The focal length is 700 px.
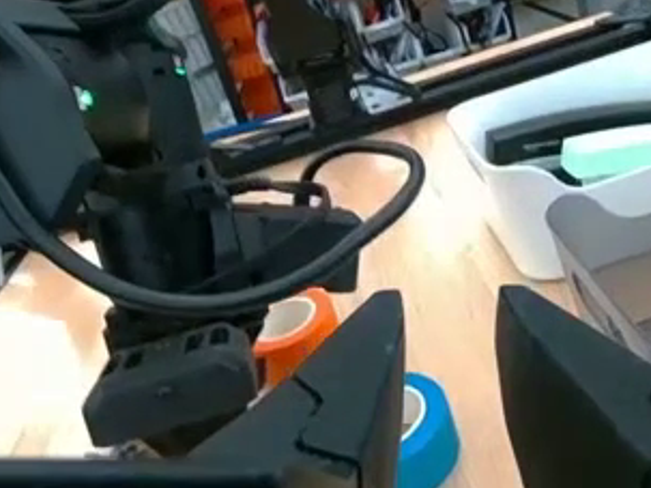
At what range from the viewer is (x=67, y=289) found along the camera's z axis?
0.648 meters

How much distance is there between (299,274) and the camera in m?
0.270

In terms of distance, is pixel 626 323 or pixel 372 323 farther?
pixel 626 323

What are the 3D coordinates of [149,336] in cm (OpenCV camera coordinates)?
(-6.7, 3.5, 27.7)

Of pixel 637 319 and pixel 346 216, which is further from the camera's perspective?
pixel 637 319

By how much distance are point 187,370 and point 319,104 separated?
54.9 cm

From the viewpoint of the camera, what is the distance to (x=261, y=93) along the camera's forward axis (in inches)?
117.62

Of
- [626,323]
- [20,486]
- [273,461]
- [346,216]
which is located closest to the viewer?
[20,486]

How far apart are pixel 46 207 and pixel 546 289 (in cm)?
28.9

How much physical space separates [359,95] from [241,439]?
73.2 cm

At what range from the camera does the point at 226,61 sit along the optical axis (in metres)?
2.936

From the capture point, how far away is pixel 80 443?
42.4 cm

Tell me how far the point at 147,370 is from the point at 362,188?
417mm

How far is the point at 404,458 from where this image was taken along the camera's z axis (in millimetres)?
299

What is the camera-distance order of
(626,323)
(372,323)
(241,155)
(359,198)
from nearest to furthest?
(372,323), (626,323), (359,198), (241,155)

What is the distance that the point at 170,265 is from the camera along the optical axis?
0.285 metres

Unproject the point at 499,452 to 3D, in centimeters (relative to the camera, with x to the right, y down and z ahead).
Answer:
(7.8, 9.2, 31.0)

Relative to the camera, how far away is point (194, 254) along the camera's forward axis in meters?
0.288

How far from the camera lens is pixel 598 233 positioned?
0.336 meters

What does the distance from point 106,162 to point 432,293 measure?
0.779 feet

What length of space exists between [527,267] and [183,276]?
0.718ft

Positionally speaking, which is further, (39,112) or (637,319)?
(637,319)

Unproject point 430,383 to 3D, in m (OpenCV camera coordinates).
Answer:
(0.050, 0.065, 0.329)
